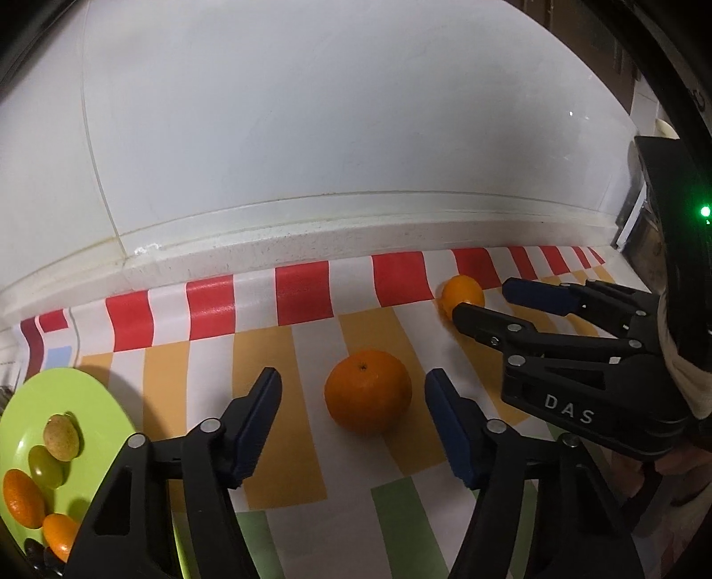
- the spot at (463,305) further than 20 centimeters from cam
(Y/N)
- N
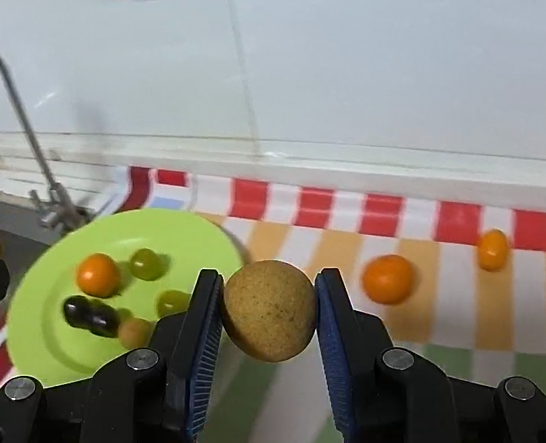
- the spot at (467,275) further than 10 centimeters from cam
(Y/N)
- Y
